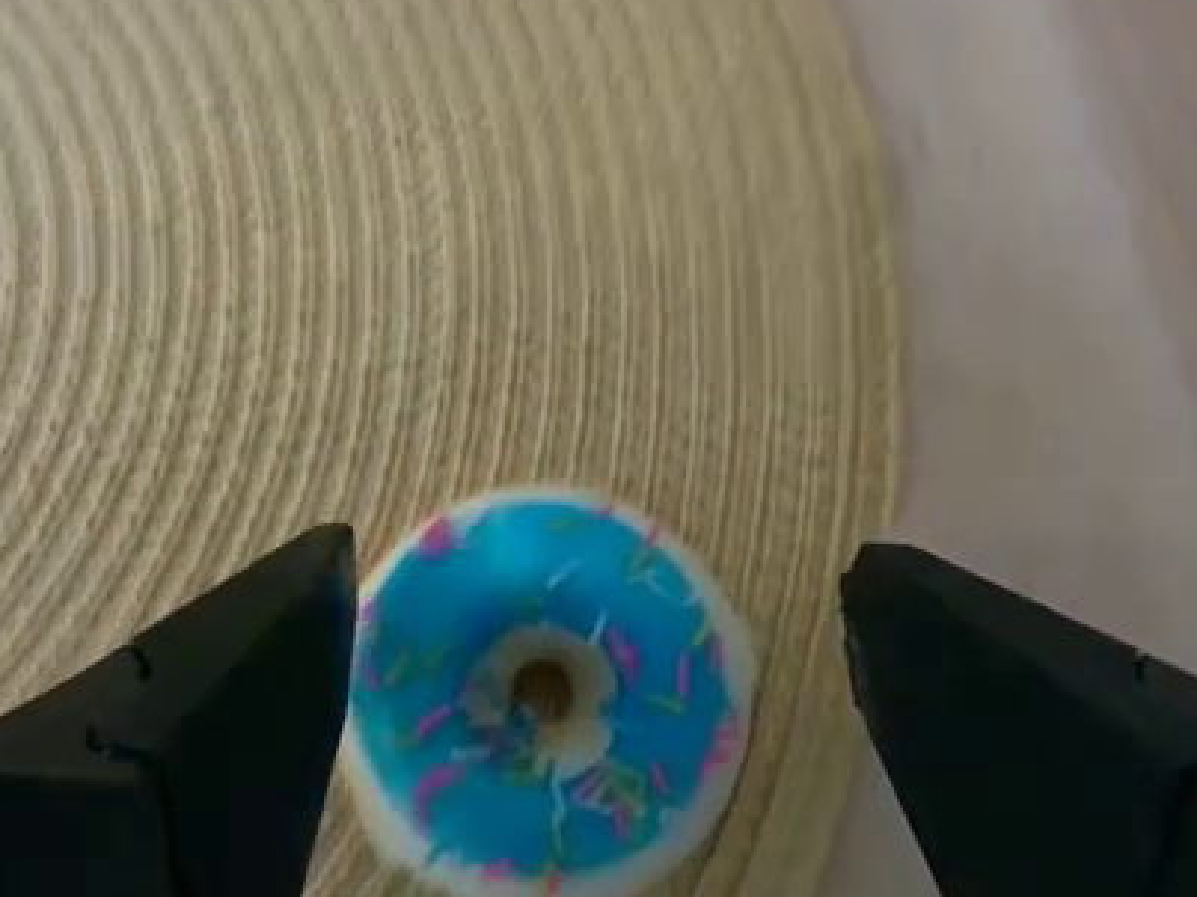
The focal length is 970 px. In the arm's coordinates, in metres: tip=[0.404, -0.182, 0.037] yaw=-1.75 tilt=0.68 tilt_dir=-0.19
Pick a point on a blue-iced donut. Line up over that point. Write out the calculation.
Blue-iced donut: at (556, 663)
Going straight down, the gripper lands at: (609, 574)
Error right in the image ≈ -0.006 m
Error up in the image ≈ -0.010 m
Image right, in the arm's axes = (cos(yaw), sin(yaw)) = (cos(-1.75), sin(-1.75)) = (-0.178, -0.984)
Image up, in the arm's axes = (-sin(yaw), cos(yaw)) = (0.984, -0.178)
Move = error right * image right + error up * image up = -0.006 * (-0.178, -0.984) + (-0.010) * (0.984, -0.178) = (-0.009, 0.008) m
New position = tip + move = (0.404, -0.182) + (-0.009, 0.008) = (0.395, -0.174) m
Length of the move = sqrt((-0.009)^2 + 0.008^2) = 0.012 m
Lined up already (within 0.02 m)? 0.012 < 0.02, so yes
